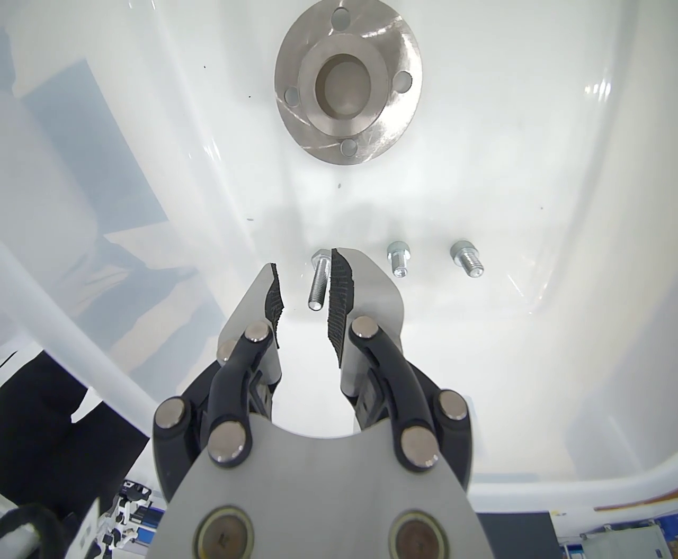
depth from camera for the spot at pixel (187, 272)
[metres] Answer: I'd estimate 0.174 metres.
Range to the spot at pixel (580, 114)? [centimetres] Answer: The spot at pixel (580, 114) sits about 9.2 centimetres away.
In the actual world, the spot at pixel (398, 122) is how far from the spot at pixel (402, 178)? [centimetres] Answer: I get 2.7 centimetres.
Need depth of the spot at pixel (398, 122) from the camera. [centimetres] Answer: The depth is 9.9 centimetres.
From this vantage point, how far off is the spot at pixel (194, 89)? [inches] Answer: Looks like 4.3 inches.
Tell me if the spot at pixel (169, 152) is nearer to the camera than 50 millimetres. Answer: no
